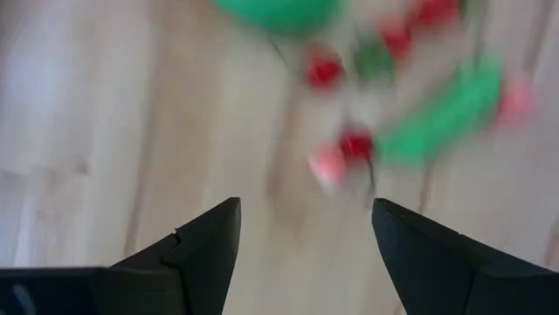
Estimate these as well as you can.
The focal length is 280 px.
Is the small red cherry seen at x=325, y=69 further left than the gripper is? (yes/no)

no

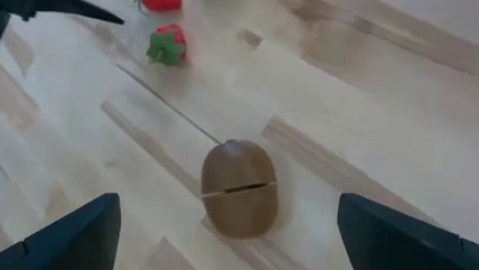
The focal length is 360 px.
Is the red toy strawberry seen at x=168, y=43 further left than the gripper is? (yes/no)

yes

